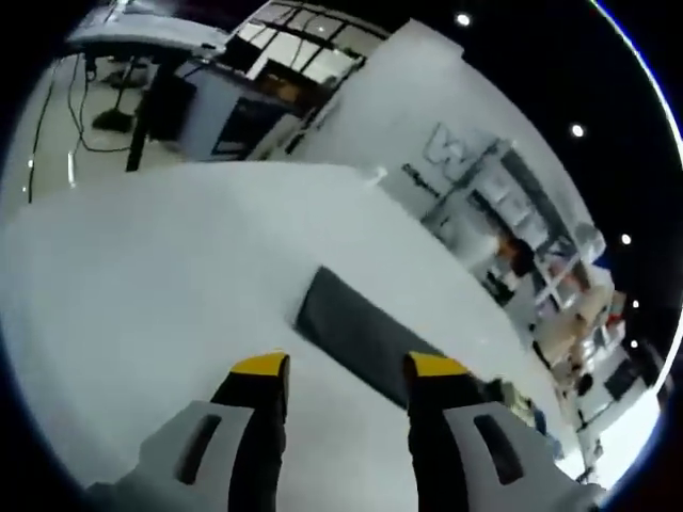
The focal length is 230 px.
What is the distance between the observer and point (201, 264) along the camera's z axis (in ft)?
0.452

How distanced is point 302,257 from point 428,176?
253.6cm

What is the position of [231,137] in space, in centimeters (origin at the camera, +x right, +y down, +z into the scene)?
(-100.2, -103.5, 158.6)

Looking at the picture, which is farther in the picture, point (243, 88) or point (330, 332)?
point (243, 88)

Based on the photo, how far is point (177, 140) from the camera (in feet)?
4.817

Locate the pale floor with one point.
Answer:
(64, 144)

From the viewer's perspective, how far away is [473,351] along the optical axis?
32.8cm

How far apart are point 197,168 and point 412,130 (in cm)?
254.5

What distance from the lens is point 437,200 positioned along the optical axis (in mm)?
2430

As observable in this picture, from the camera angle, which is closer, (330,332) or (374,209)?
(330,332)

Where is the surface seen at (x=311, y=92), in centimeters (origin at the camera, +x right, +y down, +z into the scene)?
(-36.8, -168.9, 187.3)

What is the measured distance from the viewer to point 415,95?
1986 mm

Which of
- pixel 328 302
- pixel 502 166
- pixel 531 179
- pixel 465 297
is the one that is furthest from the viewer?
pixel 502 166

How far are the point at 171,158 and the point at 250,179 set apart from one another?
1867 millimetres

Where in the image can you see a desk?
(144, 37)

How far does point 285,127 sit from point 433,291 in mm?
2237

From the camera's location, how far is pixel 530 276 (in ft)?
7.595

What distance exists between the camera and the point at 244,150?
1.901 metres

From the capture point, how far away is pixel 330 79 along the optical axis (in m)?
1.824
